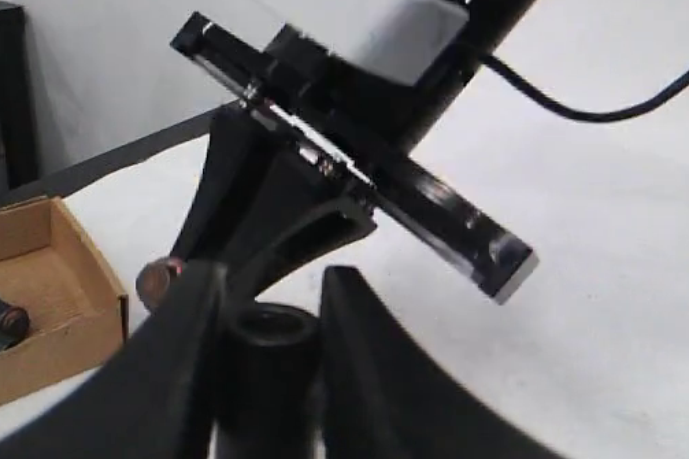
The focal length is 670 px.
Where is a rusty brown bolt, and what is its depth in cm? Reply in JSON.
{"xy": [159, 273], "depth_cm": 23.8}
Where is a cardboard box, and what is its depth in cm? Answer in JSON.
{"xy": [29, 252], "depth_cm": 52.5}
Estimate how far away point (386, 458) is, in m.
0.065
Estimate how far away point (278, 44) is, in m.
0.239
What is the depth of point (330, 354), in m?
0.100
